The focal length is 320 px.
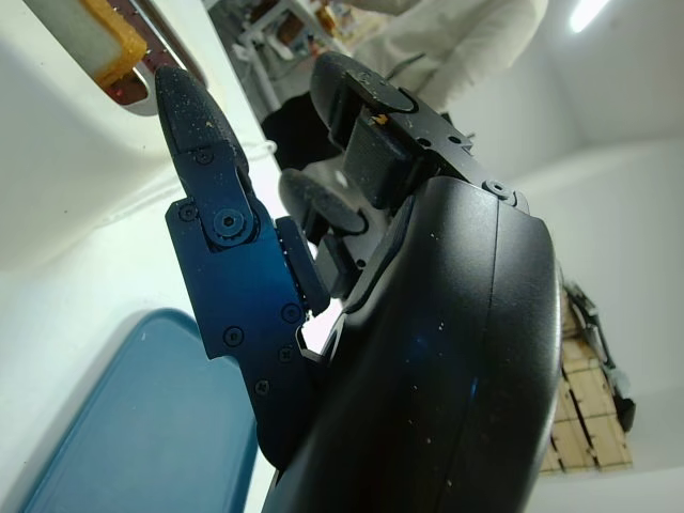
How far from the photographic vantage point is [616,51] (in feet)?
8.299

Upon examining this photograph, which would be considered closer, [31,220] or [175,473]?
[31,220]

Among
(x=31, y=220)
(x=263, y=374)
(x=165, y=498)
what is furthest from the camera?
(x=165, y=498)

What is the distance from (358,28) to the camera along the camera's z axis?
1504 millimetres

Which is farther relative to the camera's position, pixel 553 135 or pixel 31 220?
pixel 553 135

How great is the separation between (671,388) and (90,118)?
4347 mm

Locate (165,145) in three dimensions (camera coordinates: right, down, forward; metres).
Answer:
(-0.079, -0.050, 0.154)

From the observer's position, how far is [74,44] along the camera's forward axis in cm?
13.3

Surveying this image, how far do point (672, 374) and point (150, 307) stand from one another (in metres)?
4.184

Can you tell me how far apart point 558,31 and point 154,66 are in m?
3.796

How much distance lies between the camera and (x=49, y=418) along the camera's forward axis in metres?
0.196

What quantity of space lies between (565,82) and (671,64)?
828mm

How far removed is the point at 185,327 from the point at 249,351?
262 mm

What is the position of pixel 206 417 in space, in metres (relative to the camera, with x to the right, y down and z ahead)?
(-0.112, 0.150, 0.289)

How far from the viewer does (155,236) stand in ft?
1.026

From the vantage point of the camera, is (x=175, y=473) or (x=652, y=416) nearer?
(x=175, y=473)

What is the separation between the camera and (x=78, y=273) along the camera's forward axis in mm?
243

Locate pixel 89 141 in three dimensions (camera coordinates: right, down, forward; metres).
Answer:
(-0.097, -0.044, 0.128)

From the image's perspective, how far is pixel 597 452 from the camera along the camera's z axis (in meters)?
2.827

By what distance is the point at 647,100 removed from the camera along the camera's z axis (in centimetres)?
258.3

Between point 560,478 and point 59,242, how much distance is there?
4.124 meters

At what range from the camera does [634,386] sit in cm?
285.4

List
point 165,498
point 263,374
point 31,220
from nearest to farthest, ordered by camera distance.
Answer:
point 263,374, point 31,220, point 165,498
